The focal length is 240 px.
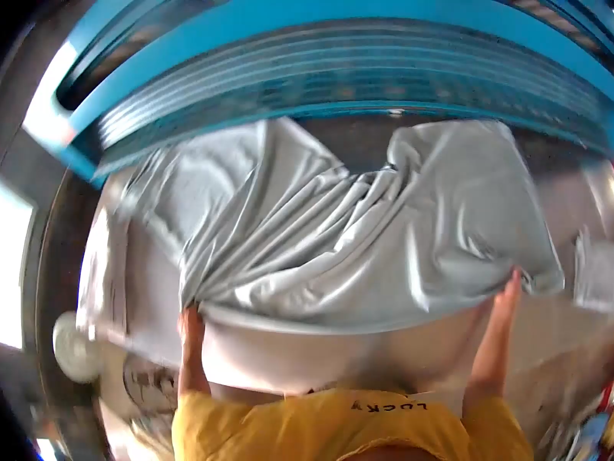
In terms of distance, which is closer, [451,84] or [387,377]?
[387,377]

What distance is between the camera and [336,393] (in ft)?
0.93

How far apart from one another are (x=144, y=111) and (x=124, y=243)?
2.097 feet

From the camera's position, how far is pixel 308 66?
0.69 metres

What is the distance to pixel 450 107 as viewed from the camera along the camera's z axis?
64.1cm

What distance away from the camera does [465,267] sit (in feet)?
1.55

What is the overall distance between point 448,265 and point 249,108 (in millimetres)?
832

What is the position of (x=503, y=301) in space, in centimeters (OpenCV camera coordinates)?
(42.9, 15.7, 37.0)

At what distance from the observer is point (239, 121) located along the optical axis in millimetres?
807

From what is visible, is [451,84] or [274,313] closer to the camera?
[274,313]

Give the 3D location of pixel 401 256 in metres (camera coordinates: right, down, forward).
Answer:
(0.220, 0.061, 0.522)

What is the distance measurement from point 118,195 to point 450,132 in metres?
1.37

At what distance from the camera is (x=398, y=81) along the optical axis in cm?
65.8

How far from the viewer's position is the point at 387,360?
0.46 m

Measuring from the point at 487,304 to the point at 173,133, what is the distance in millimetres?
1303

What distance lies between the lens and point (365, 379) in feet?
1.64

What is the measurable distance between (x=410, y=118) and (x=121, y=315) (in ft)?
4.25

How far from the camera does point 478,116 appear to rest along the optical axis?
62.5 centimetres

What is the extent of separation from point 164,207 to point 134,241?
193 mm

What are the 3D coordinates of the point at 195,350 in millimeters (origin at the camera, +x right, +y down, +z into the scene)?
(-267, 274, 457)
